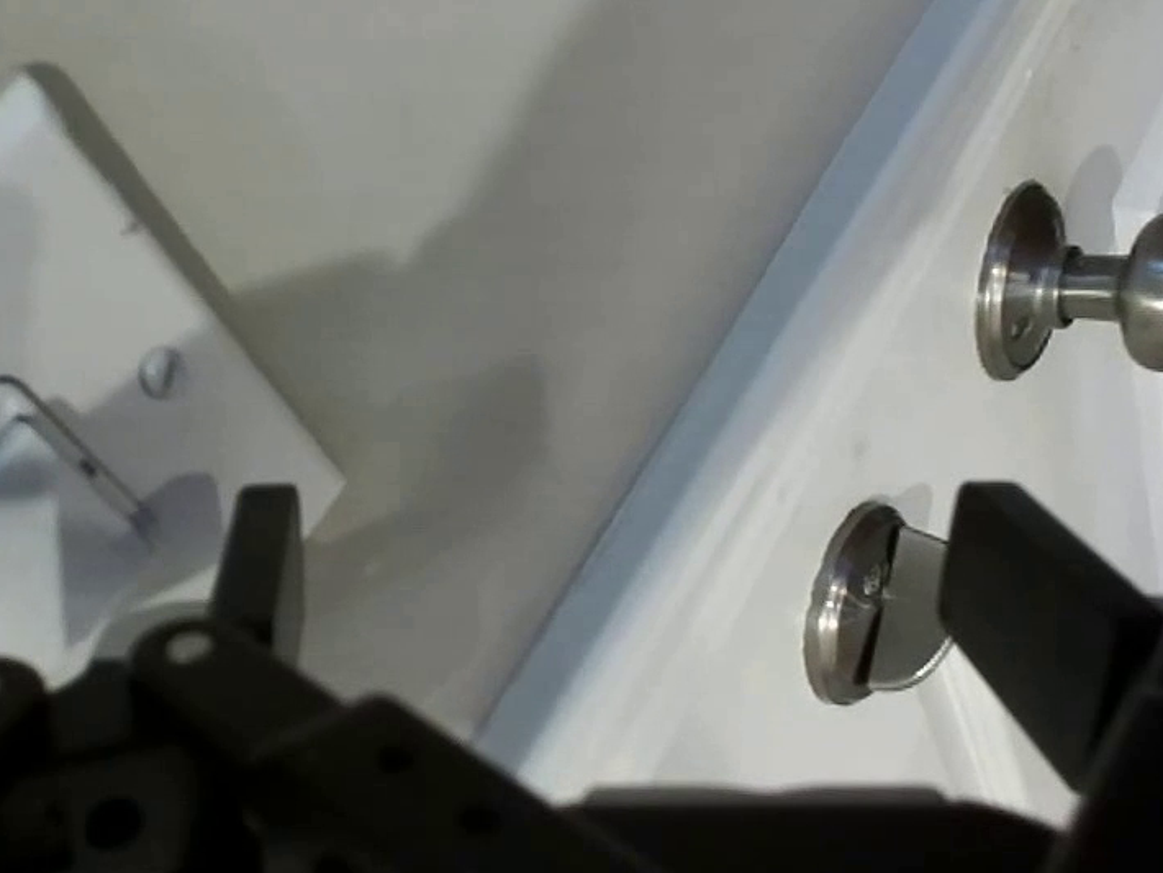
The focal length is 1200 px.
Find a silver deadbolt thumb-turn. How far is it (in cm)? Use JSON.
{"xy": [877, 646], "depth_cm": 35.5}
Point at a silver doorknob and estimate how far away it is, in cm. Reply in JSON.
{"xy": [1160, 290], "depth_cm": 37.6}
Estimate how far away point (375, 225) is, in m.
0.192
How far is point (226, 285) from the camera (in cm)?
17.3
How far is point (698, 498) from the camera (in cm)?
25.5
